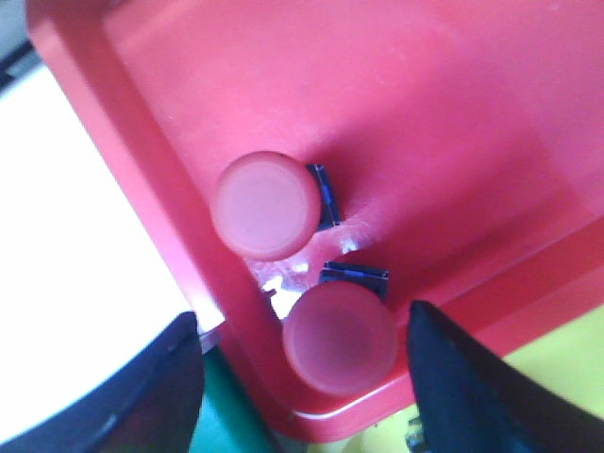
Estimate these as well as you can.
Query: Pixel x=92, y=195 closer than pixel x=68, y=89?
Result: No.
Query: Between pixel x=35, y=147 and pixel x=497, y=153, which is nearer the lens?
Result: pixel x=497, y=153
Query: Depth estimate for pixel x=446, y=113, please. (Unit: inches) Digits only.
Result: 8.7
Query: So how far away from us is pixel x=427, y=209 in this picture, in inches? Digits only.
Result: 8.7
